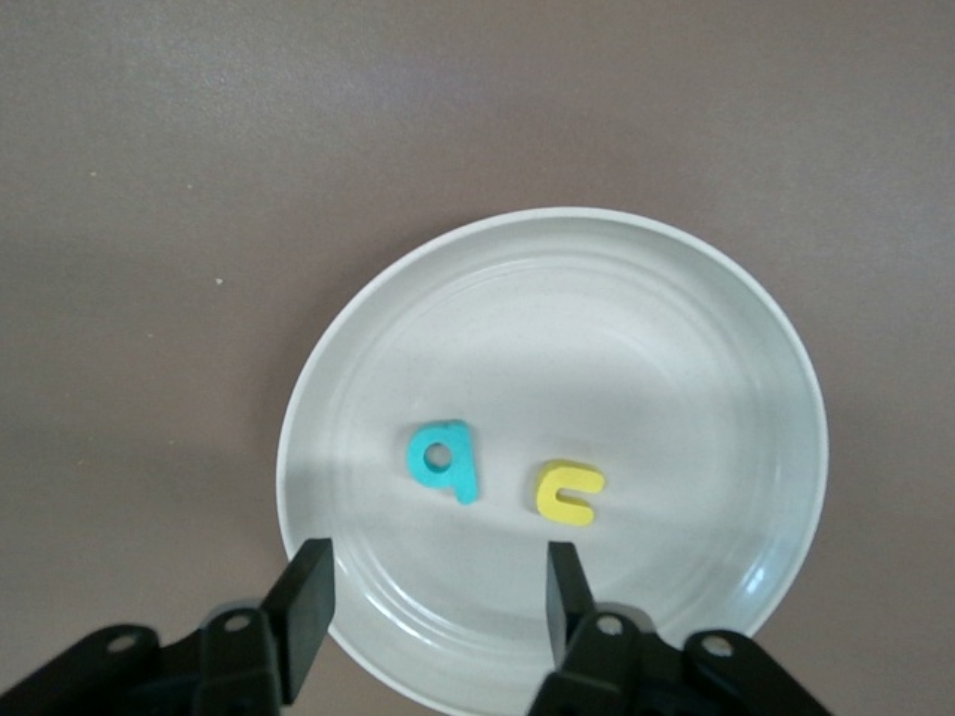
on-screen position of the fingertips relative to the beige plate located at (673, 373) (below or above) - Below.
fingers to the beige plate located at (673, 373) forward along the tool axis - 0.062 metres.
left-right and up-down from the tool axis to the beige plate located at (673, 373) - 0.085 metres right, then 0.048 metres up.
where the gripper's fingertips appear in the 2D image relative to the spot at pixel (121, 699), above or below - Above.
